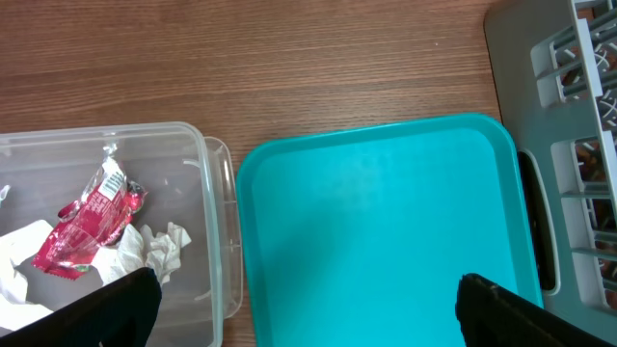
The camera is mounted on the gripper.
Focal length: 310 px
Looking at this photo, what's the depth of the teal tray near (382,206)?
34 cm

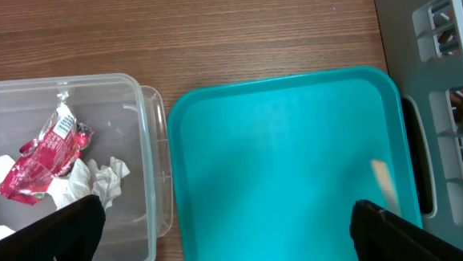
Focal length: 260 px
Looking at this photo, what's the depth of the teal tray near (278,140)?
34 cm

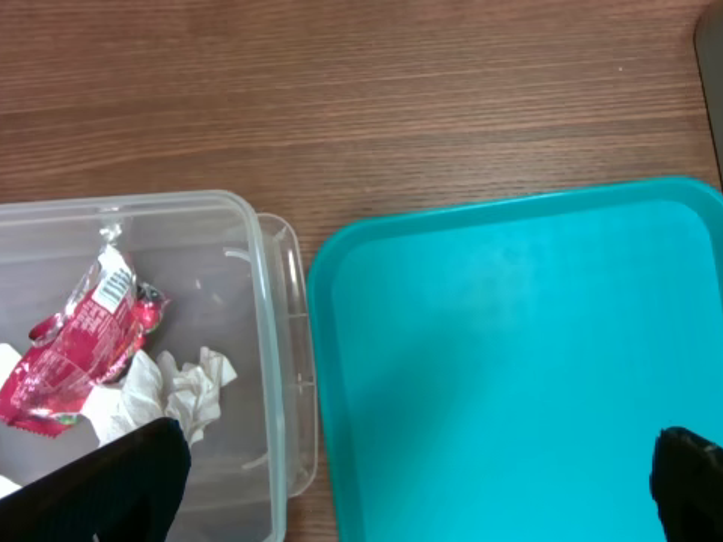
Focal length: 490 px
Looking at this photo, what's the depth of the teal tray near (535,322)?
34 cm

